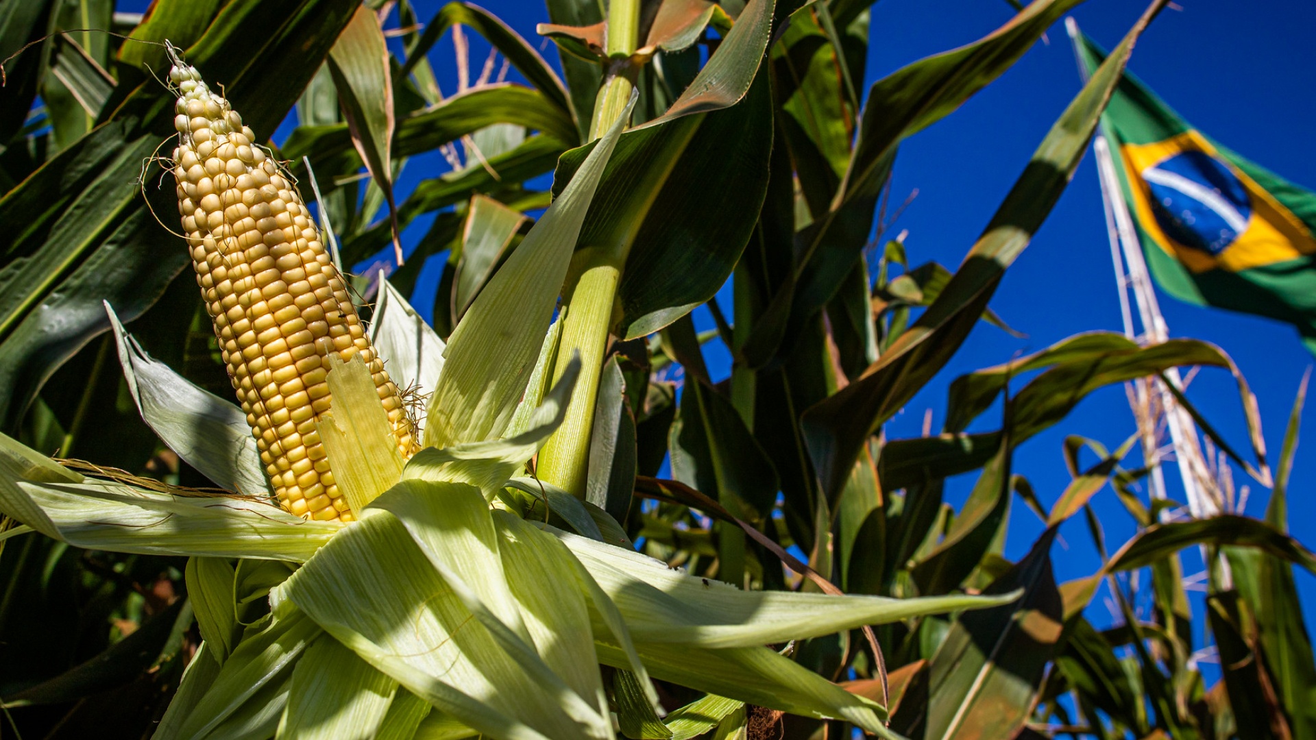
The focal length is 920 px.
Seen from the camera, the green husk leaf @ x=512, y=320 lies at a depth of 34 centimeters.
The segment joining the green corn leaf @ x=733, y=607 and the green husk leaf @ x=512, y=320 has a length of 13 centimeters.
